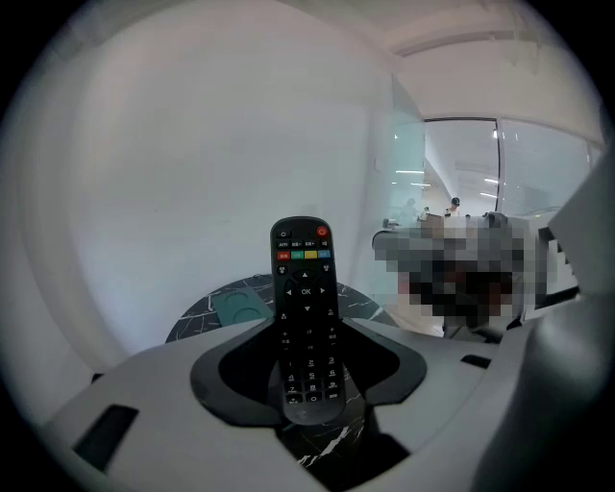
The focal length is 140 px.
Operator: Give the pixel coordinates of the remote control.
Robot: (x=304, y=289)
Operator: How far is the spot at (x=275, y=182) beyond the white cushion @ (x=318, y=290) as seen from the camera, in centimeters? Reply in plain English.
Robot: I can't spot any white cushion.
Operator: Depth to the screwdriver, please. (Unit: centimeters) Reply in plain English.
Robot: I'd need a view that shows the screwdriver, and this one doesn't.
